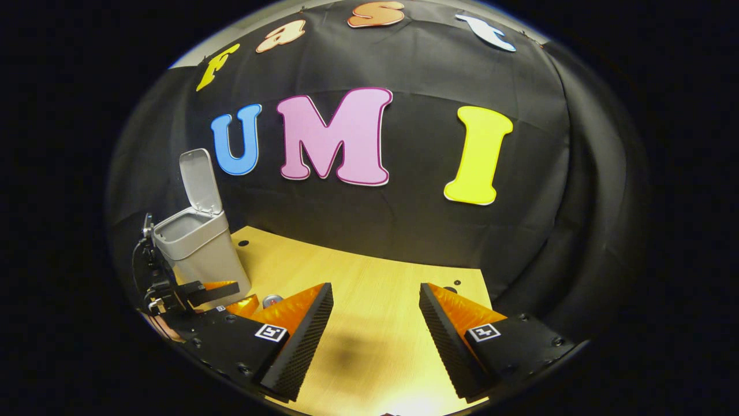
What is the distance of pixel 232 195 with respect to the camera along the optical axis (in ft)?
2.112

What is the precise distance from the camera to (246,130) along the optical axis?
0.472 m

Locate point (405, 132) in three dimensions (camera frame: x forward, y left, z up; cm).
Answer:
(40.7, -7.8, 22.7)

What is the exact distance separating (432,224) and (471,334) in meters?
0.486

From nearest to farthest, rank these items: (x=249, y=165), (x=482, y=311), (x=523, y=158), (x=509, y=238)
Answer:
(x=482, y=311)
(x=523, y=158)
(x=509, y=238)
(x=249, y=165)

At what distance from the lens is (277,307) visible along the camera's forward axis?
0.311 ft

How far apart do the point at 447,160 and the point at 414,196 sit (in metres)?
0.142

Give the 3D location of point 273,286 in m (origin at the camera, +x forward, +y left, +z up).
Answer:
(0.469, 0.308, -0.255)

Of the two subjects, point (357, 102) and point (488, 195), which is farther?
point (488, 195)

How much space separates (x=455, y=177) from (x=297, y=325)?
474mm

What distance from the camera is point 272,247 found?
0.670m

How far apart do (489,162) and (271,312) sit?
0.523 meters

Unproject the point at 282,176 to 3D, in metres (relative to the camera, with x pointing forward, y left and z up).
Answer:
(0.555, 0.307, 0.144)

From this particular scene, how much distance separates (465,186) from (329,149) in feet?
1.254

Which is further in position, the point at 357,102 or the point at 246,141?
the point at 246,141

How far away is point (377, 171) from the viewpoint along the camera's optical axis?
0.475m

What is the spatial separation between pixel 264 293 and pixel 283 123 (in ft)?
1.921

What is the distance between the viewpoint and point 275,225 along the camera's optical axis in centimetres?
70.6

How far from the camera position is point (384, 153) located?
1.465 feet

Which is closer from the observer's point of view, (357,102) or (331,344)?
(331,344)

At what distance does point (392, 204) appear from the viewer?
0.523 meters

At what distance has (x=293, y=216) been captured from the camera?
2.116 ft

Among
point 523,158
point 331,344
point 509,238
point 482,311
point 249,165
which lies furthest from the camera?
point 249,165
